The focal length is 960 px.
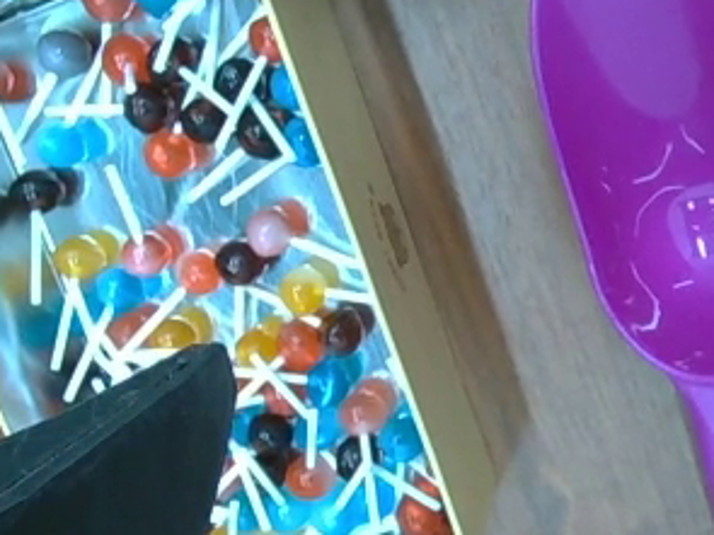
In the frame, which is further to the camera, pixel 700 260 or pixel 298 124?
pixel 298 124

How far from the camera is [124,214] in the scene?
306 mm

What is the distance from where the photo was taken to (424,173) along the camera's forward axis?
0.923 ft

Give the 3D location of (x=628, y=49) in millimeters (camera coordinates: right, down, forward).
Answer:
(66, -53, 225)

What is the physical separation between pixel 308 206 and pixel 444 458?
3.36 inches

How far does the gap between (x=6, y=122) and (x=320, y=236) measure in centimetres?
10.3

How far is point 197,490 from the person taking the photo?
5.49 inches

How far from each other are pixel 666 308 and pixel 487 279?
0.06 m

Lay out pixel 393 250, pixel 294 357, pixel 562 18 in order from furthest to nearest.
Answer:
pixel 294 357, pixel 393 250, pixel 562 18

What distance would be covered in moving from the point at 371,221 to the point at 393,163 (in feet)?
0.12

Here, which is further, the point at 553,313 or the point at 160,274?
the point at 160,274

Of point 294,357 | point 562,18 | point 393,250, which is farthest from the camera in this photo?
point 294,357

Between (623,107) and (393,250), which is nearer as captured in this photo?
(623,107)

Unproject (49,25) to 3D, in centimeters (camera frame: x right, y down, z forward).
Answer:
(-8.9, -7.2, 29.6)

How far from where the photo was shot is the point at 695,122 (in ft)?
0.77

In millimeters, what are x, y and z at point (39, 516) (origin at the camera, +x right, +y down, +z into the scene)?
(-30, 24, 96)

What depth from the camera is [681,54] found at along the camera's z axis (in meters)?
0.22

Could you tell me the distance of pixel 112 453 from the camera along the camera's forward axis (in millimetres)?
111

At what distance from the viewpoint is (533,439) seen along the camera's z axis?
29.1cm

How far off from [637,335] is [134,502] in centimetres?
15.4

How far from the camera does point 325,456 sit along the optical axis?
30.1 cm

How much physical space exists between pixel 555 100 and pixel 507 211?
56 millimetres

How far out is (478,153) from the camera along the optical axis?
276mm
